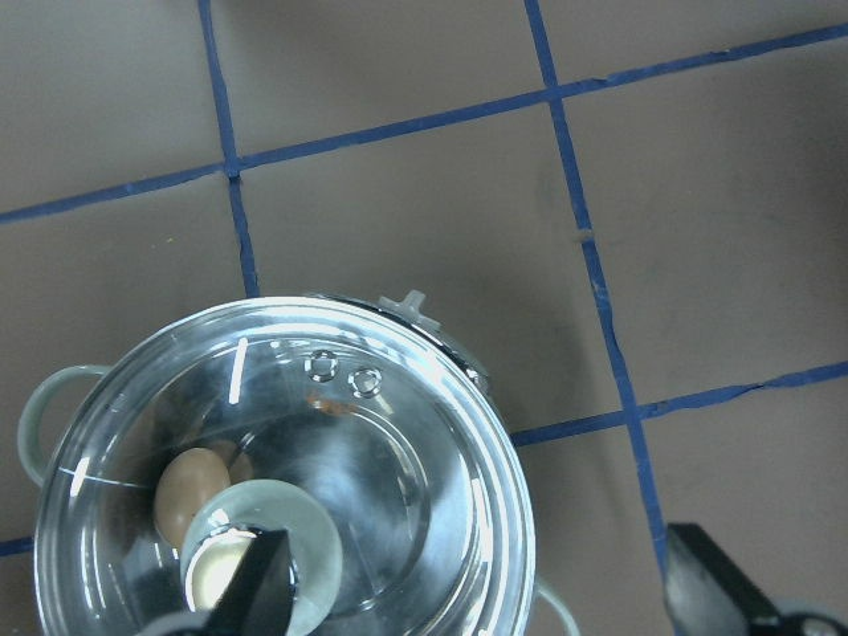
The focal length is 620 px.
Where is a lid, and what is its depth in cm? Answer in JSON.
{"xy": [325, 398], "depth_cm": 37.3}
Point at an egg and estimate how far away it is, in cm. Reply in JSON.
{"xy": [195, 476], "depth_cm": 35.9}
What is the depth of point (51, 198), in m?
0.46
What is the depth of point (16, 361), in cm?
44.8
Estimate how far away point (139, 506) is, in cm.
35.1
